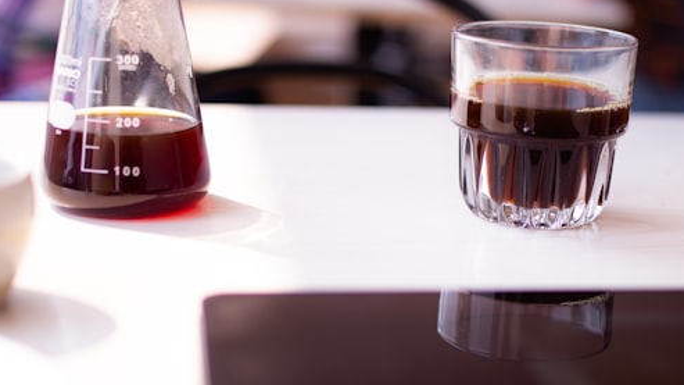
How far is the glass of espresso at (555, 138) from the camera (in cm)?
78.7
